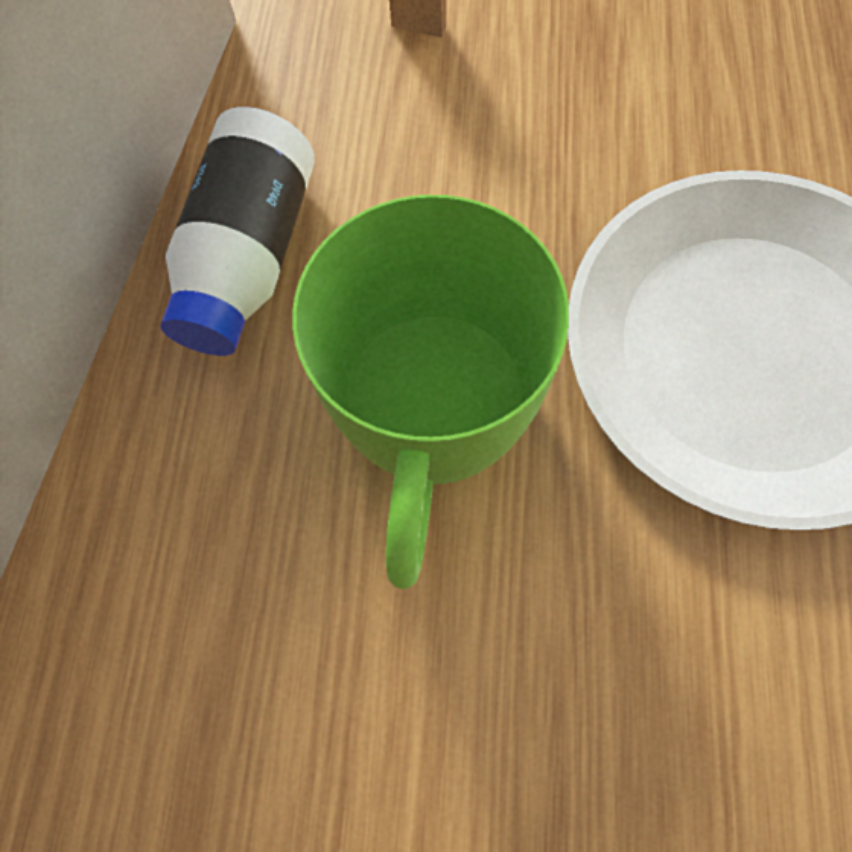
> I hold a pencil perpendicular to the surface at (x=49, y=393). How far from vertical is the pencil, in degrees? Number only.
90
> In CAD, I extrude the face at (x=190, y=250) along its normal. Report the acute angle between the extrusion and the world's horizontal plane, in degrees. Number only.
62
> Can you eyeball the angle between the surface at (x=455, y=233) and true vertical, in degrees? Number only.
2
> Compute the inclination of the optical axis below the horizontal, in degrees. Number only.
70
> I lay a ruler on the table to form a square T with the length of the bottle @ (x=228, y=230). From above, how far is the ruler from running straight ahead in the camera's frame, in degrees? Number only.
78
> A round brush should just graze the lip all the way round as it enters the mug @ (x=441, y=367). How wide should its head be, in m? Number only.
0.085
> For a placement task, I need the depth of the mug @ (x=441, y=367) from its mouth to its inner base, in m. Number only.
0.072
